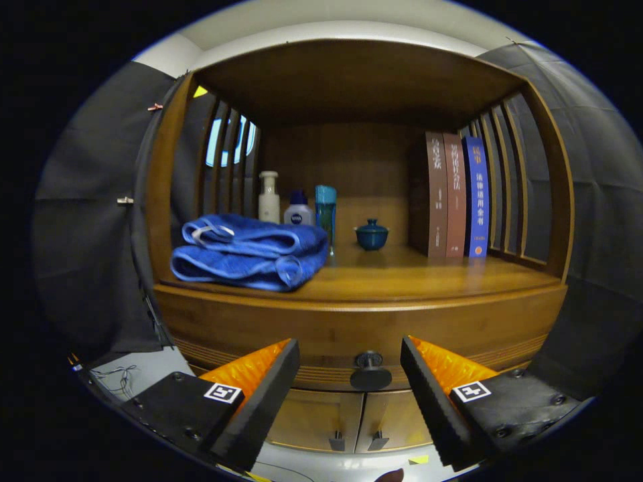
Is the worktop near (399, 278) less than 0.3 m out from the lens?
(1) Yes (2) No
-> 1
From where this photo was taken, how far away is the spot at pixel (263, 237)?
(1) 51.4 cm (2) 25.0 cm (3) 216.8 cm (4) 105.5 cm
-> 2
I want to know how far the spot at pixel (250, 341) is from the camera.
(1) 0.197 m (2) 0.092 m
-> 1
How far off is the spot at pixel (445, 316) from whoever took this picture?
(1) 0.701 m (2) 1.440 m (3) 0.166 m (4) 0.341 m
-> 3
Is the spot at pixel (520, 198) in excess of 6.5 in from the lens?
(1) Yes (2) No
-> 1
